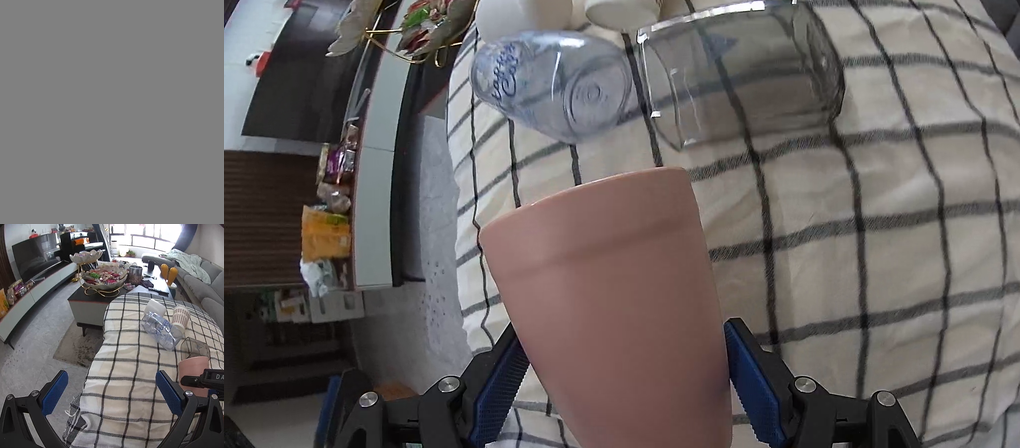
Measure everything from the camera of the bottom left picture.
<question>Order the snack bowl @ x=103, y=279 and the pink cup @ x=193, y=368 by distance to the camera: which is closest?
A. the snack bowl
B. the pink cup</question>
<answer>B</answer>
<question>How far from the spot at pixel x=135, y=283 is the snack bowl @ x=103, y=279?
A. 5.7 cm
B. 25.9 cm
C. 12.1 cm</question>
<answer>B</answer>
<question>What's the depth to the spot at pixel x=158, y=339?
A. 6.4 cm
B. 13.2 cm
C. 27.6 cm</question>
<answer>C</answer>
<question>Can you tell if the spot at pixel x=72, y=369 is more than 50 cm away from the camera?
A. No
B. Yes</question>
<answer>B</answer>
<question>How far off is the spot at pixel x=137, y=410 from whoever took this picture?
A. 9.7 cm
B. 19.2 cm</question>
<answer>B</answer>
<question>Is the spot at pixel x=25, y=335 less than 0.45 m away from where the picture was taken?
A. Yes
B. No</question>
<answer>B</answer>
